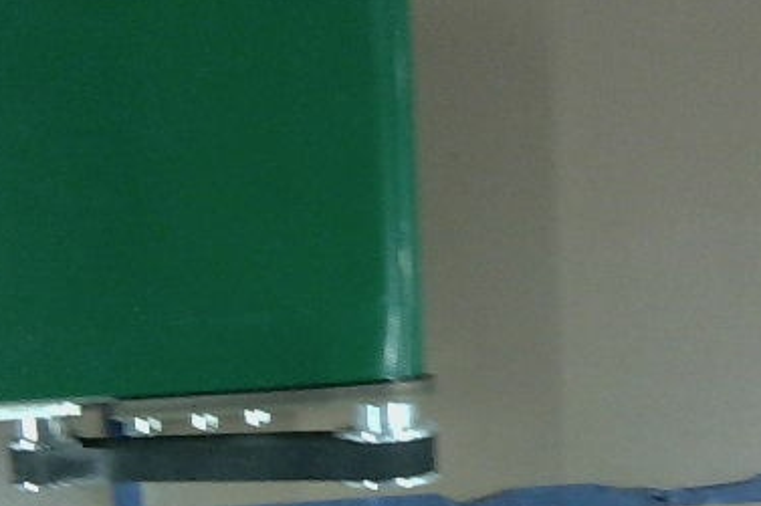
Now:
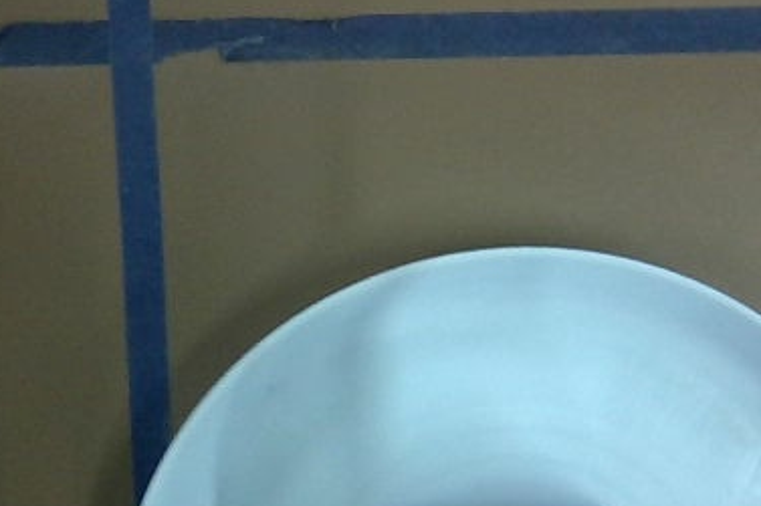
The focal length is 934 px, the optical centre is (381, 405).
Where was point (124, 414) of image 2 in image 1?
out of view
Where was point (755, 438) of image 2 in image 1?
out of view
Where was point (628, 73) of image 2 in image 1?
out of view
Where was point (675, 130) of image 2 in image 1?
out of view
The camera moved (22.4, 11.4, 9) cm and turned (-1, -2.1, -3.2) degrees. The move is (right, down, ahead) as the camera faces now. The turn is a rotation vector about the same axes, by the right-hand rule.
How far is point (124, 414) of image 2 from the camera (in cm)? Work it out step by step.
Match in image 1: out of view, so can't triangulate
Depth ≈ 23.1 cm
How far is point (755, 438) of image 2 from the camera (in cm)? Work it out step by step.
Match in image 1: out of view, so can't triangulate
Depth ≈ 22.1 cm
